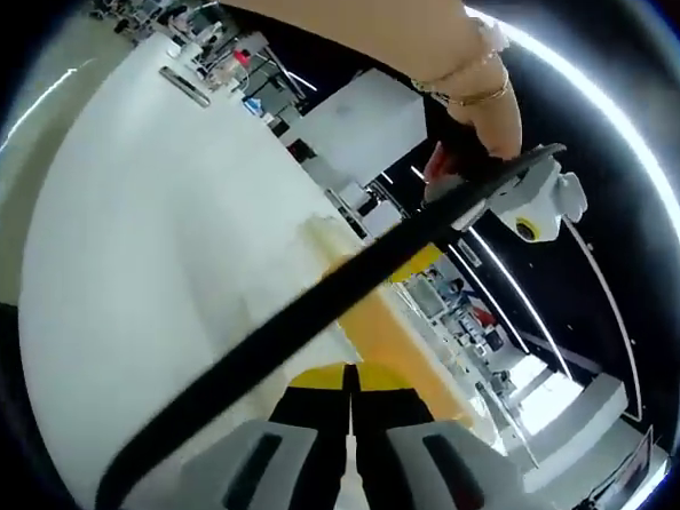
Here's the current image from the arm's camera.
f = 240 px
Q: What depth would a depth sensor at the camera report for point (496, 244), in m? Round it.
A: Approx. 3.8 metres
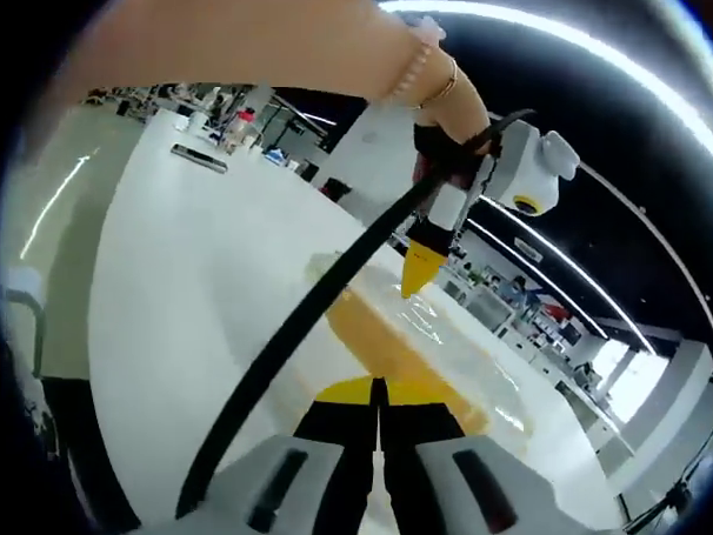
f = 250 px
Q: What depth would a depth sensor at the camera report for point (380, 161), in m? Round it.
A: Approx. 3.0 metres
